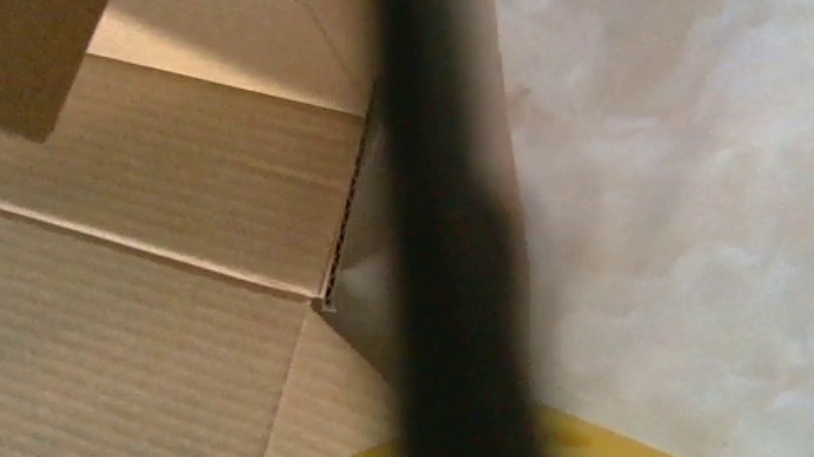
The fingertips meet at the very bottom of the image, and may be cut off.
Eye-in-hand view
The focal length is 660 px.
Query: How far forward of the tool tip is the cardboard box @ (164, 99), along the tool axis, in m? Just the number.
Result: 0.111
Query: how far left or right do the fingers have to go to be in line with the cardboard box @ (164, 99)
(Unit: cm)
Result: 9.5 left
